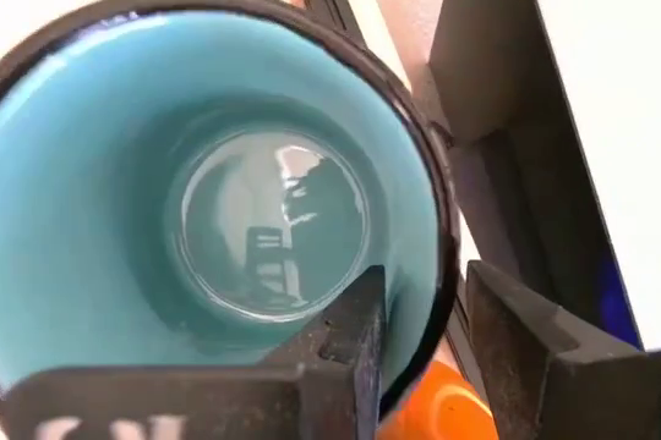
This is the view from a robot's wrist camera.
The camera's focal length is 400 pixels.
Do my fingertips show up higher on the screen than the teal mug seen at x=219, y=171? No
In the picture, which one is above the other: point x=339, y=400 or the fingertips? The fingertips
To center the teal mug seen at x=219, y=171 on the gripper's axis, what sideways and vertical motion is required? 6.9 cm to the left and 2.3 cm up
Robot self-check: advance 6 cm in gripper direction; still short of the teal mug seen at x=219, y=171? No
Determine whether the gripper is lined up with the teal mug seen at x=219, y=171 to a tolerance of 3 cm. No
